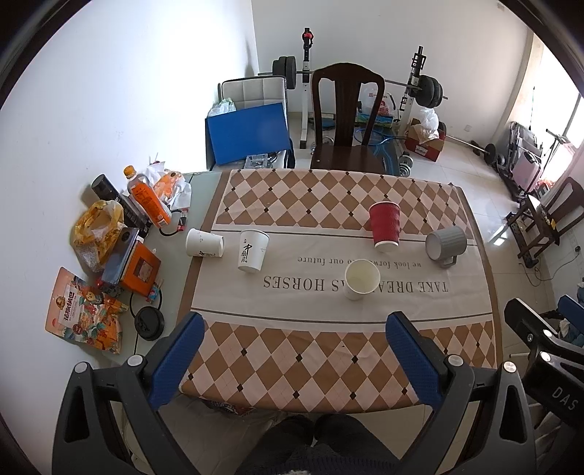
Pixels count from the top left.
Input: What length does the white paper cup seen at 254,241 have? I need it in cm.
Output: ~10.0 cm
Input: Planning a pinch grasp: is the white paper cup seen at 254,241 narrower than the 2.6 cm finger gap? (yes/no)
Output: no
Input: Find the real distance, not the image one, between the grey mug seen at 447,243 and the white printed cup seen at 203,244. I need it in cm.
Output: ~61.6 cm
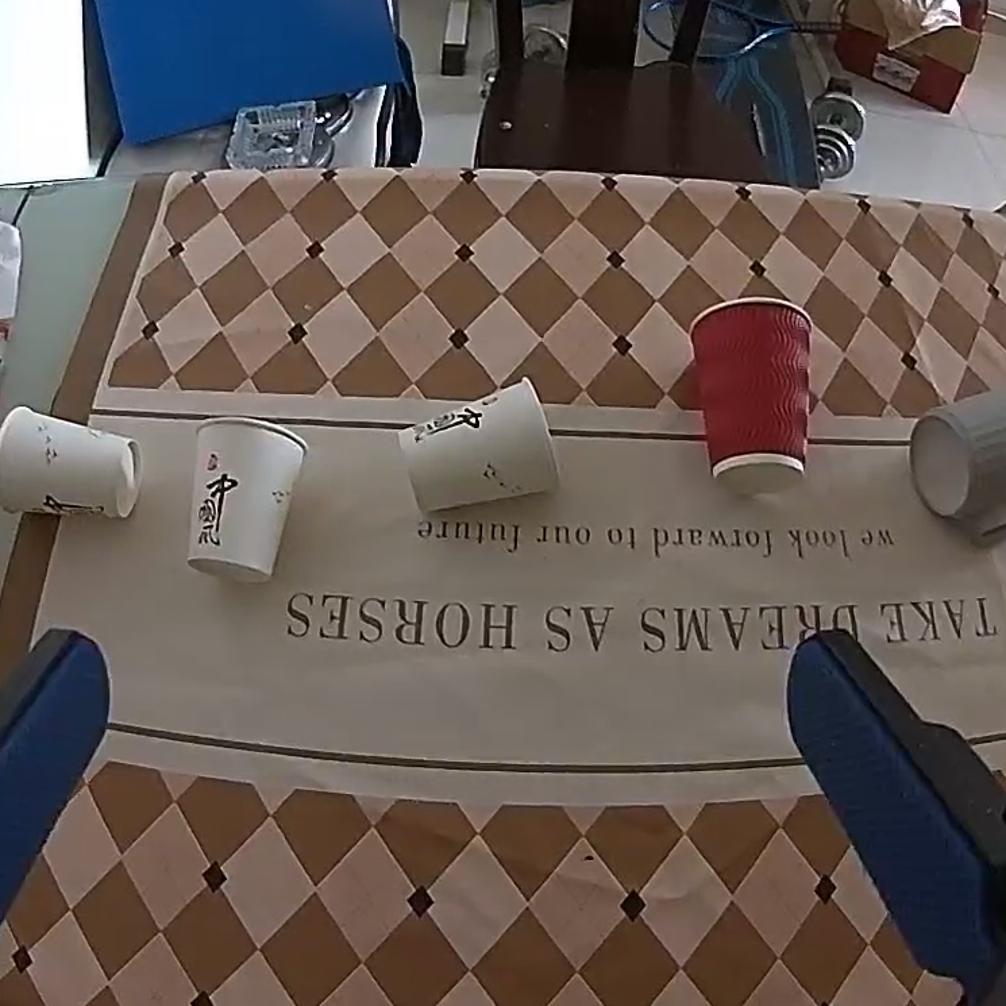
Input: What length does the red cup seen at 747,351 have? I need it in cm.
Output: ~12.7 cm
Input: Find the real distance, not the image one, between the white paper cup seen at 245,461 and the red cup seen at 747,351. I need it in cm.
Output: ~32.4 cm
